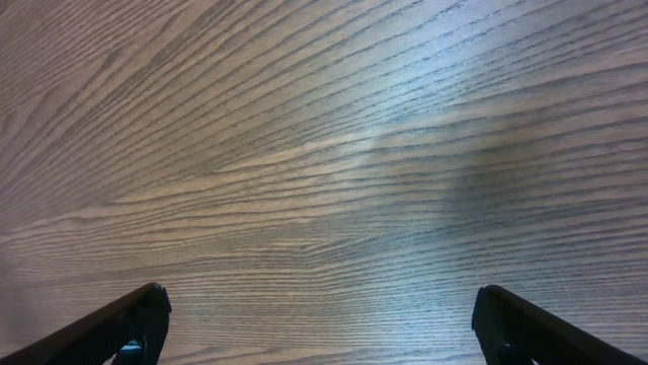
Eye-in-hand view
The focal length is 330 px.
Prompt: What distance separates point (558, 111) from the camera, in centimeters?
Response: Approximately 17.3 centimeters.

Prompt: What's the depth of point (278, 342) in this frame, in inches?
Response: Approximately 11.3 inches.

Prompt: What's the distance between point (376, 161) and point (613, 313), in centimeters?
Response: Approximately 16.1 centimeters.

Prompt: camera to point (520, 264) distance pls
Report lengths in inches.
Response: Approximately 7.8 inches.

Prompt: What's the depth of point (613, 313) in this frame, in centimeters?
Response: Approximately 18.7 centimeters.

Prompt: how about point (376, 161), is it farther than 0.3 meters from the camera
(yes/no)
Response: No.

